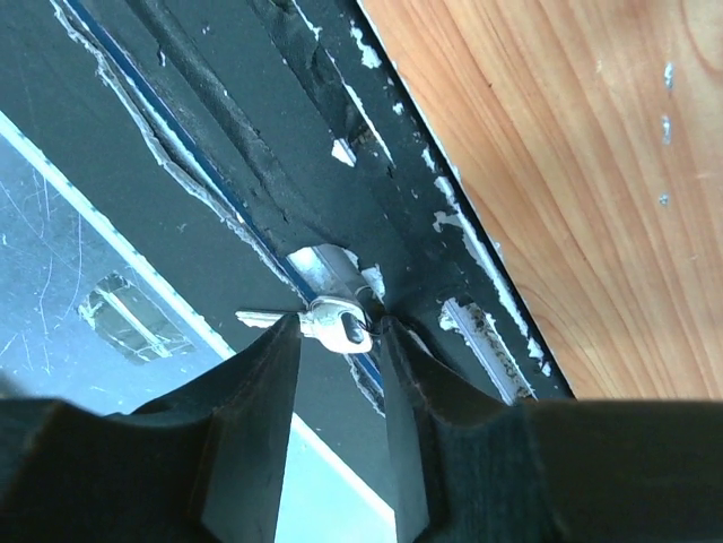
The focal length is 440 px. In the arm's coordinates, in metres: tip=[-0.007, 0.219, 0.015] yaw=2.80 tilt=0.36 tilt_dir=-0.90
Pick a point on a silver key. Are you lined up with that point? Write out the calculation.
Silver key: at (332, 319)
Going straight down, the gripper lands at: (341, 322)
Offset right in the image ≈ -0.003 m
Offset up in the image ≈ 0.000 m
Image right, in the arm's axes = (cos(yaw), sin(yaw)) = (cos(2.80), sin(2.80)) = (-0.942, 0.335)
Image up, in the arm's axes = (-sin(yaw), cos(yaw)) = (-0.335, -0.942)
Move = offset right × image right + offset up × image up = -0.003 × (-0.942, 0.335) + 0.000 × (-0.335, -0.942) = (0.003, -0.001) m
Goal = tip + move = (-0.007, 0.219) + (0.003, -0.001) = (-0.004, 0.218) m
Length of the move = √(0.003² + (-0.001)²) = 0.003 m
Lined up (within 0.02 m)? 0.003 < 0.02, so yes
